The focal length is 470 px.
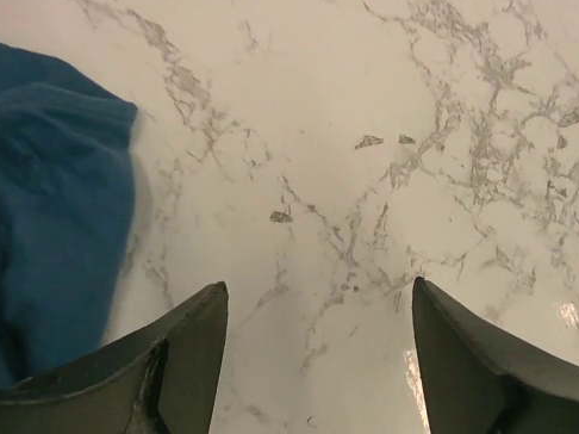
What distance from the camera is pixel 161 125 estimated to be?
0.235 m

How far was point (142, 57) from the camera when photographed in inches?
9.66

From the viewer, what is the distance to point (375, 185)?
0.772 ft

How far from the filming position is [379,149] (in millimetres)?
242

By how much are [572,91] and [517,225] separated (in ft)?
0.315

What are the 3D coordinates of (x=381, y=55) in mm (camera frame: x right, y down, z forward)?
(51, -89, 259)

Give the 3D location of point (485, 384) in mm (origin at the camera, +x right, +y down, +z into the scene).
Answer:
(35, 30, 80)

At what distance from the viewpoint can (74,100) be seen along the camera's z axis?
0.192 meters

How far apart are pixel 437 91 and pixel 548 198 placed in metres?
0.084

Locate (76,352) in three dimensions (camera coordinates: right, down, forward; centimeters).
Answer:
(-7.8, 5.0, 17.6)

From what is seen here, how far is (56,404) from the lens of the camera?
5.7 cm

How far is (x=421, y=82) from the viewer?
10.08 inches

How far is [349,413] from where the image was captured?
0.201 meters

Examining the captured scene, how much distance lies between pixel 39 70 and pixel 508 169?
0.771 ft

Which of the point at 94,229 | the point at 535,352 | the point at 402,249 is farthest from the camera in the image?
the point at 402,249

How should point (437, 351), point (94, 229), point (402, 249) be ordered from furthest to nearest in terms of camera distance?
1. point (402, 249)
2. point (94, 229)
3. point (437, 351)

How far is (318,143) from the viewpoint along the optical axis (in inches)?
9.43

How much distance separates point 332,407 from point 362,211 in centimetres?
9.3

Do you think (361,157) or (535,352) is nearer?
(535,352)

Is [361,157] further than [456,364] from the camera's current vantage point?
Yes

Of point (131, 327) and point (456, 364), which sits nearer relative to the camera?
point (456, 364)

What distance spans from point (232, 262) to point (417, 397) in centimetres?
10.5

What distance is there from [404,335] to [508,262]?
0.221 ft
